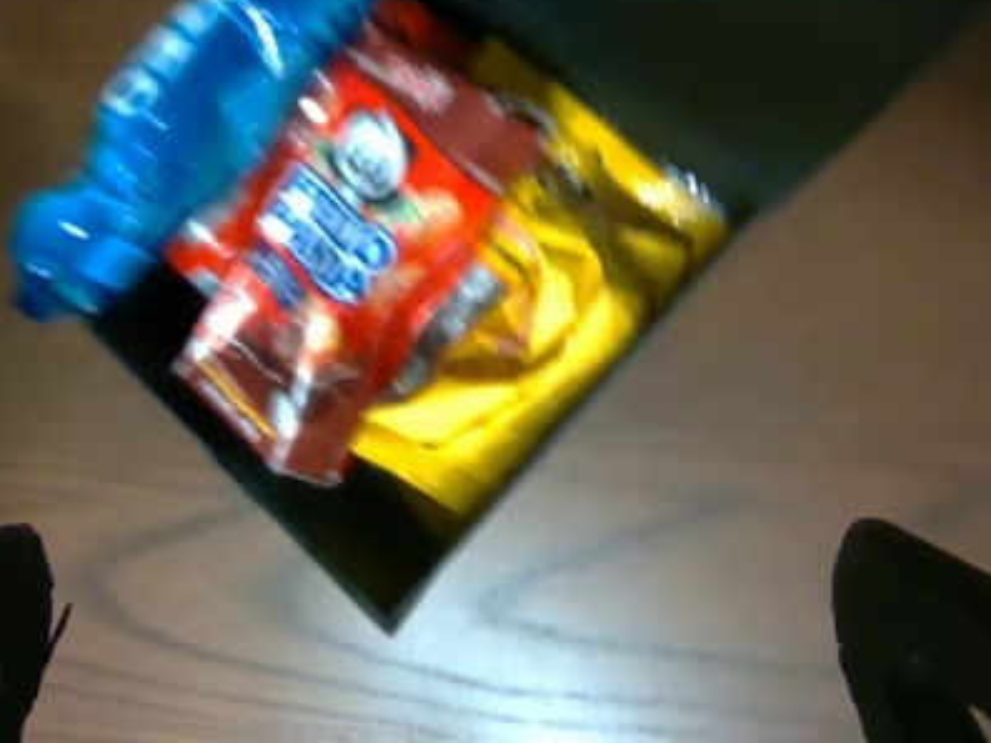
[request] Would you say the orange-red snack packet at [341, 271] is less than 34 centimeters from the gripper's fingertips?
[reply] yep
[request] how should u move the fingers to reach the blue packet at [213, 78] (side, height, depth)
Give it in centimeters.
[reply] 7.2 centimeters left, 2.3 centimeters up, 19.9 centimeters forward
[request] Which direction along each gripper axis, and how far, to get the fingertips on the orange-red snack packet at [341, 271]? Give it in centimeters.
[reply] 3.0 centimeters left, 3.2 centimeters down, 16.8 centimeters forward
